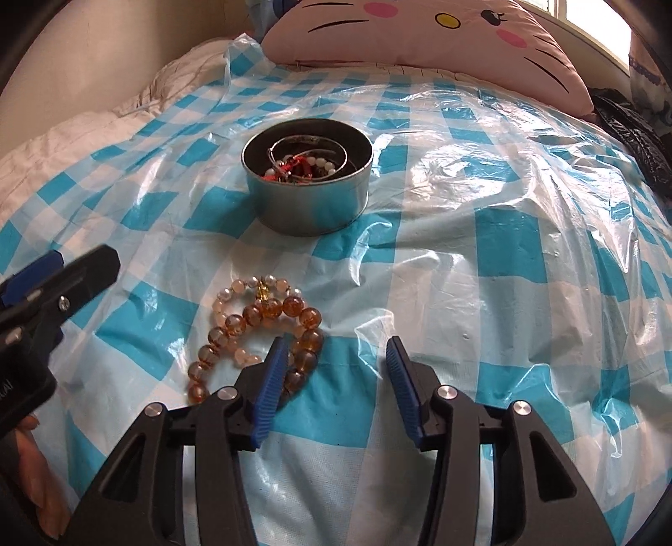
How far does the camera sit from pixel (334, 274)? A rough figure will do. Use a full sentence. Looking through the camera, pixel (334, 274) is about 159 mm away.
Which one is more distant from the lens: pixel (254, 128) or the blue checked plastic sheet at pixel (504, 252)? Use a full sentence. Of pixel (254, 128) and the blue checked plastic sheet at pixel (504, 252), the more remote from the camera is pixel (254, 128).
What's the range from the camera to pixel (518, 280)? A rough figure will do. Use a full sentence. The range from the camera to pixel (518, 280) is 137 mm.
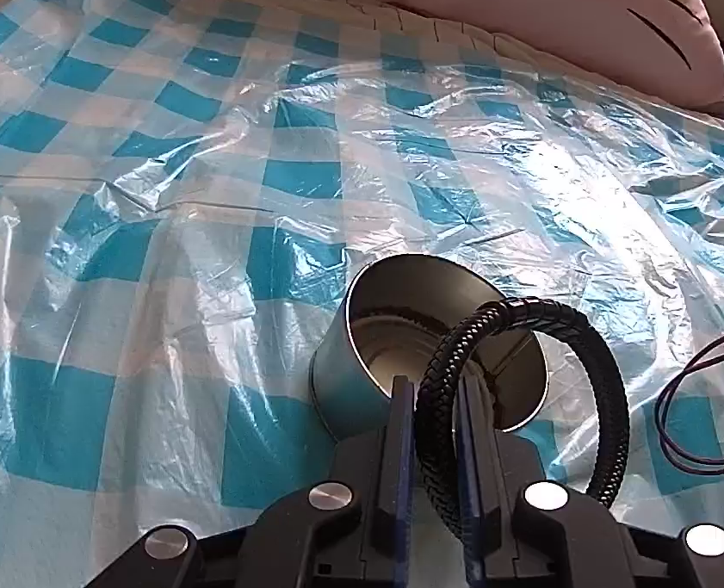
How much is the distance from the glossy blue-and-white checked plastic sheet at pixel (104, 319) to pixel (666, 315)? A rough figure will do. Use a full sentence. The distance from the glossy blue-and-white checked plastic sheet at pixel (104, 319) to pixel (666, 315) is 348 mm.
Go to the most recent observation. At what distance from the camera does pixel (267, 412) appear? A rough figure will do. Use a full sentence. Measured from the camera, pixel (267, 412) is 221 mm away.
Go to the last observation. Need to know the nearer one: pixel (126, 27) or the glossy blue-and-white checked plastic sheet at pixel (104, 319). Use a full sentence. Of pixel (126, 27) and the glossy blue-and-white checked plastic sheet at pixel (104, 319), the lower depth value goes to the glossy blue-and-white checked plastic sheet at pixel (104, 319).
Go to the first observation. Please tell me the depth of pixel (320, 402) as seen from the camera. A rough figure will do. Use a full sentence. Relative to the camera, pixel (320, 402) sits at a depth of 110 mm.
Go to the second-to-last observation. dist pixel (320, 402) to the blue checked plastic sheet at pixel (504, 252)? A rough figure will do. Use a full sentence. From pixel (320, 402) to the blue checked plastic sheet at pixel (504, 252) it is 147 mm.
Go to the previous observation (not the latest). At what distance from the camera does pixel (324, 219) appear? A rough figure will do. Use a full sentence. The z-distance from the camera to pixel (324, 219) is 175 mm.
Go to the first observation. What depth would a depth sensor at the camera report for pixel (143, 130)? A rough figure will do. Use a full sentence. The estimated depth of pixel (143, 130) from the camera is 310 mm.
